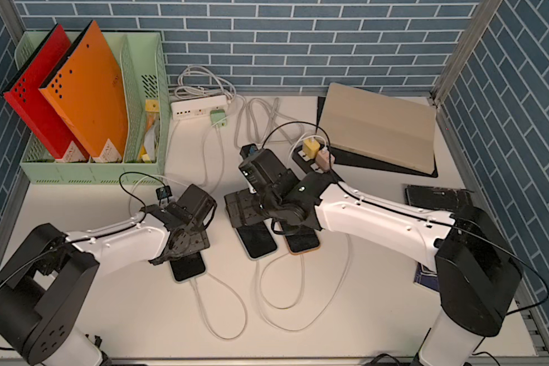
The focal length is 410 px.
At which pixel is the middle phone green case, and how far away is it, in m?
(256, 244), 0.904 m
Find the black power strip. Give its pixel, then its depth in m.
(309, 164), 1.044 m
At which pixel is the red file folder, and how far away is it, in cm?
(24, 95), 84.4 cm
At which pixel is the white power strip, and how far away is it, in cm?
(200, 110), 115.7 cm
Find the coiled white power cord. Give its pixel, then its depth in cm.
(270, 121), 114.3 cm
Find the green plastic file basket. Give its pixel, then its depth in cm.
(140, 60), 105.2 cm
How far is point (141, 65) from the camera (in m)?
1.067
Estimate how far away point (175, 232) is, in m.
0.662
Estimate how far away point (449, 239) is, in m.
0.484
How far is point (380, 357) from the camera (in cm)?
75.6
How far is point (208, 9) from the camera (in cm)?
105.0
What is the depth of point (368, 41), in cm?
112.7
